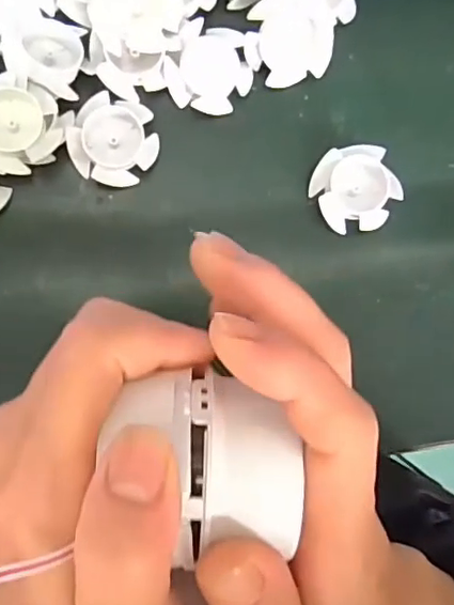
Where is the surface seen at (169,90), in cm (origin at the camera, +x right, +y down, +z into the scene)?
(-2.7, -10.0, 29.0)

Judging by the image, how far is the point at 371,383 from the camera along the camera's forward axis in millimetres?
304

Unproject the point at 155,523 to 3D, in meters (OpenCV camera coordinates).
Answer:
(-0.016, 0.049, 0.134)

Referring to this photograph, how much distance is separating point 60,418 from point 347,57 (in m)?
0.243

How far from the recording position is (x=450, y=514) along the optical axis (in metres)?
0.263

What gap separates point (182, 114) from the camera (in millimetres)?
296

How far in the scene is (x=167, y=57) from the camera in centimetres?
28.4

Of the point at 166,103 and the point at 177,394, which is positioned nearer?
the point at 177,394

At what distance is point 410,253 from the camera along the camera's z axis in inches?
12.01

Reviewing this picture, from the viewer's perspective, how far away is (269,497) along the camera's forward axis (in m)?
0.151

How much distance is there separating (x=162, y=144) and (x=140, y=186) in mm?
23

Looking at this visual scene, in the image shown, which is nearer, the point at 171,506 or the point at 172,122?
the point at 171,506

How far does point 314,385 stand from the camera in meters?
0.144

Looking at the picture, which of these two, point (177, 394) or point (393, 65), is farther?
point (393, 65)

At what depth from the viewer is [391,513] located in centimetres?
26.1

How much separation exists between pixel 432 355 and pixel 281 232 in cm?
9.6

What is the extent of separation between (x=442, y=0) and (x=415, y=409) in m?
0.202

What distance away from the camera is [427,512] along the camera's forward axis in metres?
0.261

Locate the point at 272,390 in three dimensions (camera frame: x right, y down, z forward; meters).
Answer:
(0.011, 0.021, 0.144)

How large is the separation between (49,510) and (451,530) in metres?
0.185

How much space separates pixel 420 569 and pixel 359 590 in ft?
0.253
